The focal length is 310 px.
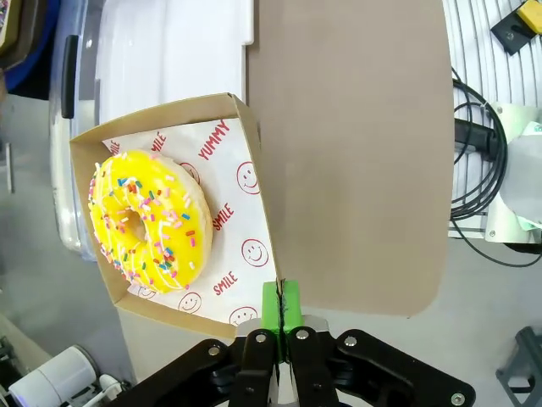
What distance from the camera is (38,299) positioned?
238.6cm

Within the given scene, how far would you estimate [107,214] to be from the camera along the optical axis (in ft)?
0.564

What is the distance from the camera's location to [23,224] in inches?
88.46

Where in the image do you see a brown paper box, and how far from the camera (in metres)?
(246,170), 0.163 metres

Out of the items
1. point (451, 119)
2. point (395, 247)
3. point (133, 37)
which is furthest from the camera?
point (133, 37)

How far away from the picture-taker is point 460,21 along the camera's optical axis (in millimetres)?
396

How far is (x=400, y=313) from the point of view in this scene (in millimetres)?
388

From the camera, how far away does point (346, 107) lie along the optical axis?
361 mm

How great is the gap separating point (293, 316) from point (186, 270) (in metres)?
0.074

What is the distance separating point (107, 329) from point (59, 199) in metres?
2.176

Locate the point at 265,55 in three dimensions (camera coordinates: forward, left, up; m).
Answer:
(0.379, 0.007, 0.205)

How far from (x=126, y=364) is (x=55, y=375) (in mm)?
715

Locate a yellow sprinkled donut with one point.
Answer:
(151,220)

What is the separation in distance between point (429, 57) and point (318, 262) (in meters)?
0.309

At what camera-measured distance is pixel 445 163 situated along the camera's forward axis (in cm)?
33.4

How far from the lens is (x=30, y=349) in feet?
9.362

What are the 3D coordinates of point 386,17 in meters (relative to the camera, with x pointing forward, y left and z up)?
(0.319, -0.148, 0.242)

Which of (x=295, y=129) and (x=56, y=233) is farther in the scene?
(x=56, y=233)

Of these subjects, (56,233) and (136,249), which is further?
(56,233)
